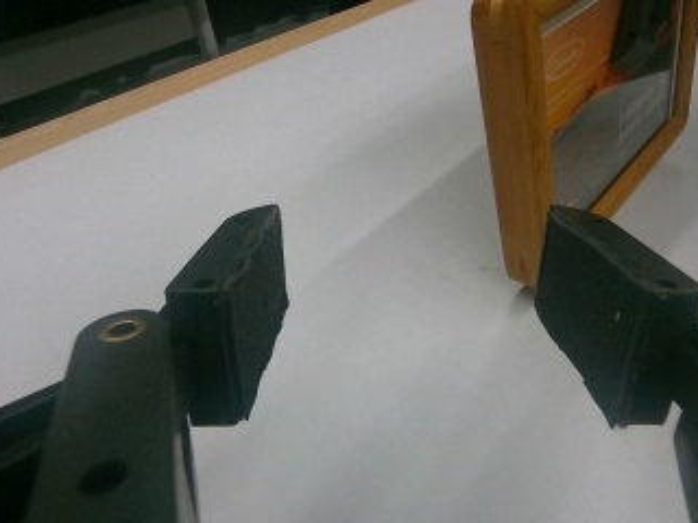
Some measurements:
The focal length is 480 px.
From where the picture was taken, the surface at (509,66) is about 6.4 inches away.
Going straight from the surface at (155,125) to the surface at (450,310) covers 10.8 inches.
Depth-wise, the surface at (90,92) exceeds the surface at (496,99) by 59.9 inches.
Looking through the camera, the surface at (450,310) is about 8.4 inches away.
